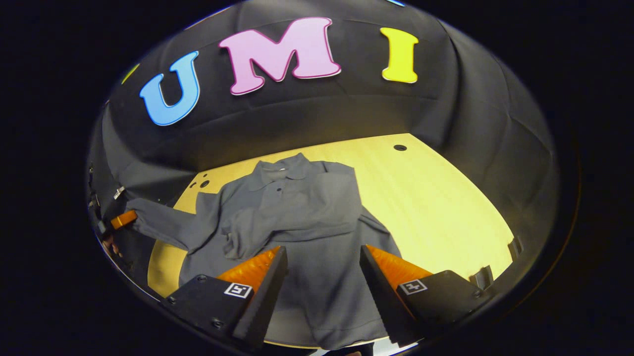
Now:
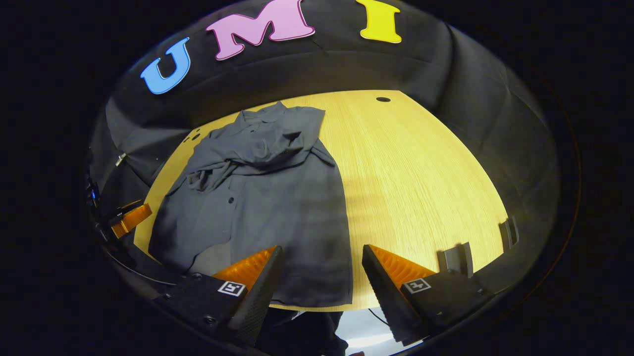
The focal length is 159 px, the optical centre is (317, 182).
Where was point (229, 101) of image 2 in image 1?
[241, 145]
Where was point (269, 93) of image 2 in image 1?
[286, 141]
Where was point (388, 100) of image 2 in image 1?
[405, 148]
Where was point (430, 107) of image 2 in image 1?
[436, 147]
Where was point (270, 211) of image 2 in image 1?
[337, 283]
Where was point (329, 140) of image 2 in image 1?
[369, 201]
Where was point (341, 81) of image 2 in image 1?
[358, 128]
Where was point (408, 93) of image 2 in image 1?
[418, 135]
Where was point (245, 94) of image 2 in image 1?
[260, 140]
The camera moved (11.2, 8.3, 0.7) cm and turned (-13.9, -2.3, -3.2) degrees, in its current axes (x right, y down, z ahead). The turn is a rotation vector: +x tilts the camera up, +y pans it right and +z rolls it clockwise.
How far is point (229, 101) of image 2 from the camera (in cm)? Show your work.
Match in image 1: (241, 145)
Lens distortion: too large to triangulate
Depth by eye ~ 52.5 cm
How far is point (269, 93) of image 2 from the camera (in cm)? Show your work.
Match in image 1: (286, 141)
Lens distortion: too large to triangulate
Depth by eye ~ 53.7 cm
